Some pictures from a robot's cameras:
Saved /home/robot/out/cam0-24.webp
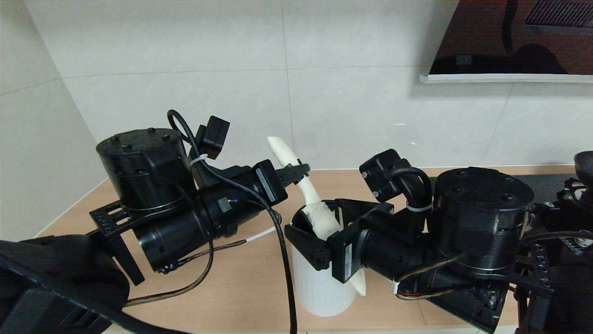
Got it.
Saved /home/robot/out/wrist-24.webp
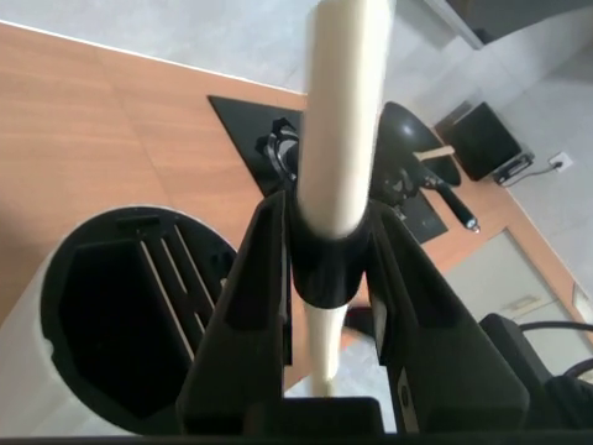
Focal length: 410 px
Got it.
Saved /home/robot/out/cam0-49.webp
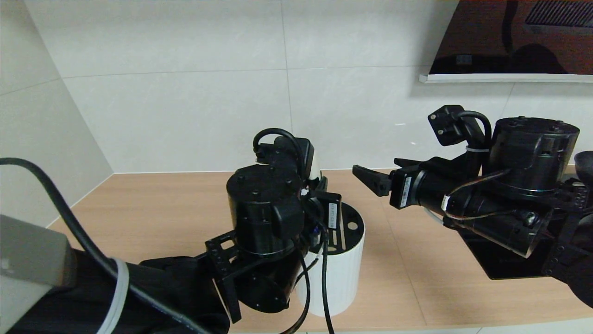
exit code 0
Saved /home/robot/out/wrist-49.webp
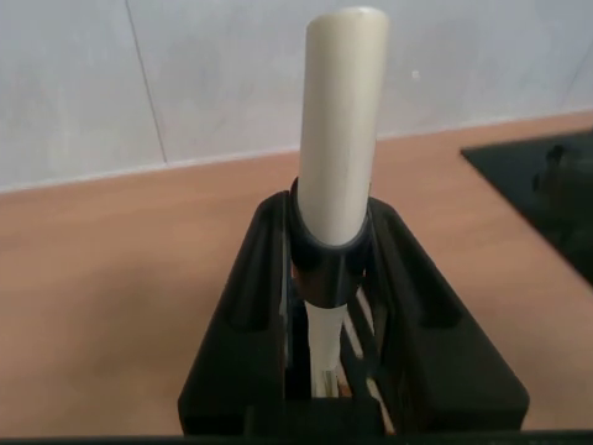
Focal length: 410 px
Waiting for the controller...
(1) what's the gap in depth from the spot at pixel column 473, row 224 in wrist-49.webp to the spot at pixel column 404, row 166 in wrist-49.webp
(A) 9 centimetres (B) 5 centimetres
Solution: A
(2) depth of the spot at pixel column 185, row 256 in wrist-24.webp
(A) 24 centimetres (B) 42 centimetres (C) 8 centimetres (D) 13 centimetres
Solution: A
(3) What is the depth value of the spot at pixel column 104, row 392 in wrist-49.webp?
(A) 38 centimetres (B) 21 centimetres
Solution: A
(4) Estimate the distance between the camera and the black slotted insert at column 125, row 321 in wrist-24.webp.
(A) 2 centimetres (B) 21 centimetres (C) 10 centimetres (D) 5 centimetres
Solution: B
